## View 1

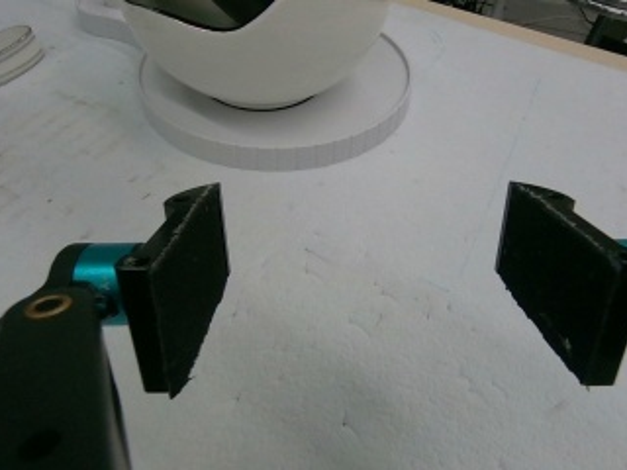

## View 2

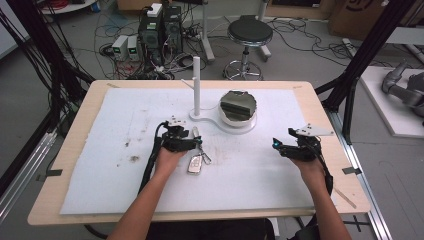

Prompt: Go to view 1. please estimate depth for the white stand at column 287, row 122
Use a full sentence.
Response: Looking through the camera, the white stand at column 287, row 122 is about 8.9 inches away.

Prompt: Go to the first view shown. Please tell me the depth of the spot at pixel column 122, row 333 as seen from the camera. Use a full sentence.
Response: From where the picture was taken, the spot at pixel column 122, row 333 is about 6.4 inches away.

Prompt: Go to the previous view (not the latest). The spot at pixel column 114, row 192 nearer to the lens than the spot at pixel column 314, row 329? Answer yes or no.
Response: no

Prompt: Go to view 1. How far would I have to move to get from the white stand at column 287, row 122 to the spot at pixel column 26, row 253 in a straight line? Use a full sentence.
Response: A straight line from the white stand at column 287, row 122 to the spot at pixel column 26, row 253 would be 5.3 inches long.

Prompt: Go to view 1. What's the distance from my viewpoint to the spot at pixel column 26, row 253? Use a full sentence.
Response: Measured from the camera, the spot at pixel column 26, row 253 is 7.3 inches away.

